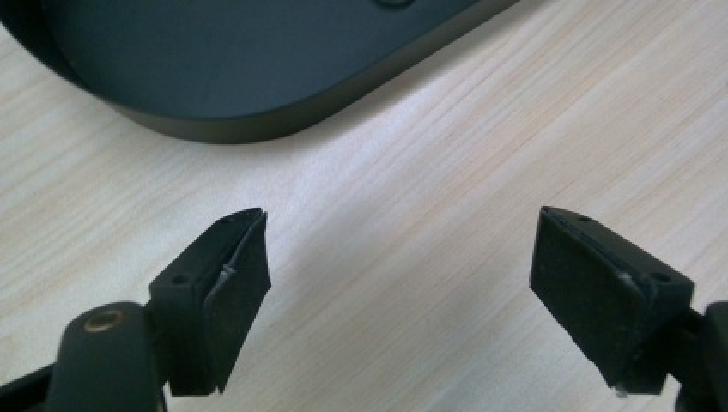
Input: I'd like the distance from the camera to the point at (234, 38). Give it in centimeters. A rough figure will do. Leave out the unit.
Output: 15
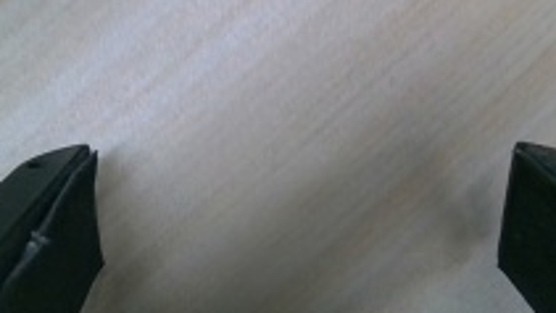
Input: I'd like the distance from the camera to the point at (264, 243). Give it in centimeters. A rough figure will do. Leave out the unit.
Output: 11
